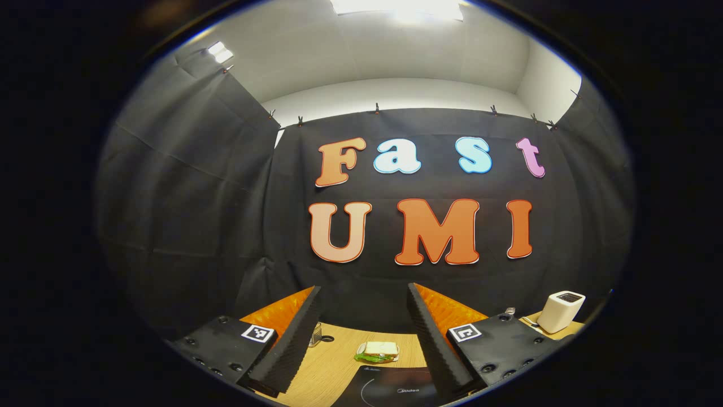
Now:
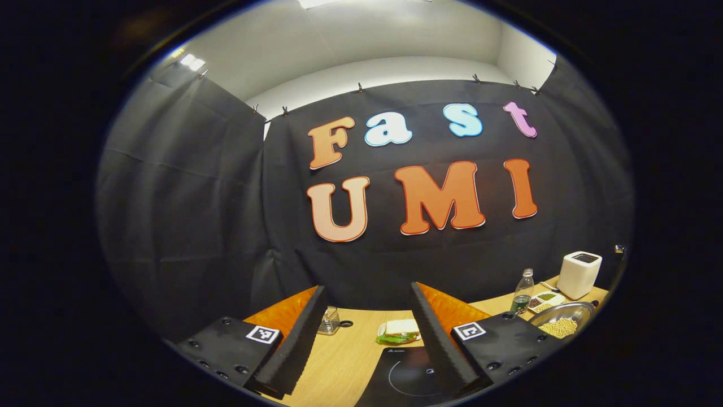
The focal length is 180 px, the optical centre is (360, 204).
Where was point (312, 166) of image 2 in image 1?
[317, 183]
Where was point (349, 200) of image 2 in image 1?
[349, 223]
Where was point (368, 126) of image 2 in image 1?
[379, 151]
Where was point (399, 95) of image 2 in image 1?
[415, 122]
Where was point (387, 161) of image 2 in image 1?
[392, 189]
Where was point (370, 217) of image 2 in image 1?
[367, 243]
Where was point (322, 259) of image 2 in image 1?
[313, 275]
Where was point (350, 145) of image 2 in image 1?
[358, 168]
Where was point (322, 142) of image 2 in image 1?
[331, 160]
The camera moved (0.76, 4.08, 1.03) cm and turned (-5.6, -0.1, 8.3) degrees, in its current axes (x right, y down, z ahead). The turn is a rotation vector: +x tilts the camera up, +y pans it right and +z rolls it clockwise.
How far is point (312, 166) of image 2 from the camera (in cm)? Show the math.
Same point in image 1: (317, 183)
Lens distortion: too large to triangulate
Depth by eye: about 87.0 cm
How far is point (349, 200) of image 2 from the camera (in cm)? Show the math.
Same point in image 1: (349, 223)
Lens distortion: small
Corrected for the turn = (349, 223) rotated by (5.6, 0.1, -8.3) degrees = (351, 207)
Disparity in y = 207 - 200 = 7 px, too small to triangulate
Depth by eye: about 77.7 cm
